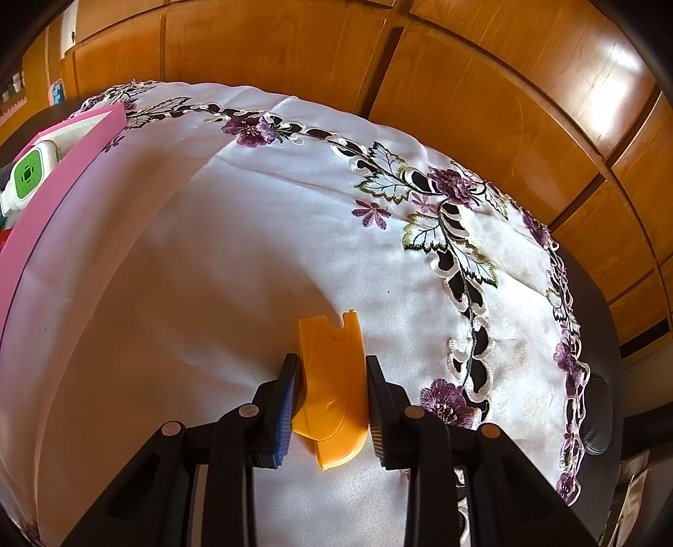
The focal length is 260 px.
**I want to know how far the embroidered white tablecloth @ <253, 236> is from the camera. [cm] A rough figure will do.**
~15 centimeters

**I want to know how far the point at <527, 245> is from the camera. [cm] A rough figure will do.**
~23 centimeters

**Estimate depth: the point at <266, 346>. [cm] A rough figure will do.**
~12 centimeters

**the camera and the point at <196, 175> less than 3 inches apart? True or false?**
false

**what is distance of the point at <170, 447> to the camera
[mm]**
~56 millimeters

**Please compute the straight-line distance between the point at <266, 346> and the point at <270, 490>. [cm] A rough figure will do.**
~7 centimeters

